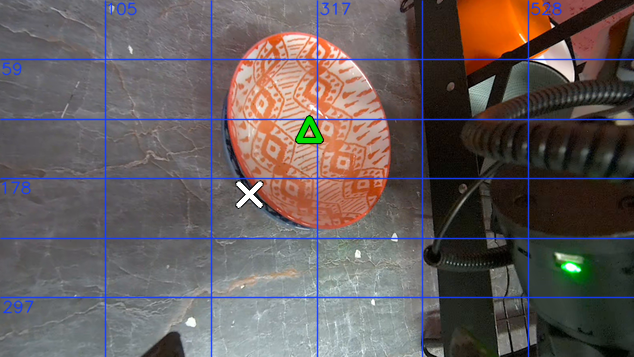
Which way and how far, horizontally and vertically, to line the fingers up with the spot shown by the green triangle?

left: 0.4 cm, up: 3.1 cm

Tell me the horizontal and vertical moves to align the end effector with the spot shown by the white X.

left: 3.7 cm, up: 1.7 cm

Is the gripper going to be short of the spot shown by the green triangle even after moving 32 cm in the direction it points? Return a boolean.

false

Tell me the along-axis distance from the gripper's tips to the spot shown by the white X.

7.6 cm

